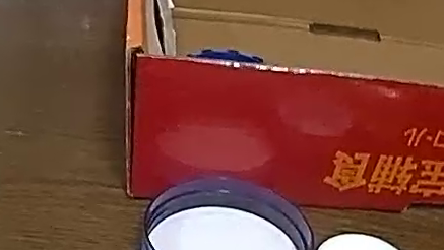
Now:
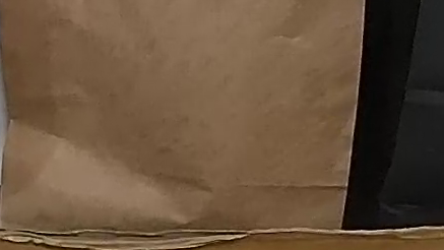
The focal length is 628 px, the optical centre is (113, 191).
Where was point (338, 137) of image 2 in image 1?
out of view
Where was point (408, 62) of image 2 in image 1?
out of view
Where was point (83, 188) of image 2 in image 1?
out of view
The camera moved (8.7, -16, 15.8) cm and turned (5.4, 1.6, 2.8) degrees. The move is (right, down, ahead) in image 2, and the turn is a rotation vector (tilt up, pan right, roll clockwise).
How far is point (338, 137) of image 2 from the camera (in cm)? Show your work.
Same point in image 1: out of view, so can't triangulate
Estimated depth ≈ 32.2 cm
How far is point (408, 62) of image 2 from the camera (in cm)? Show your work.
Same point in image 1: out of view, so can't triangulate
Estimated depth ≈ 26.3 cm
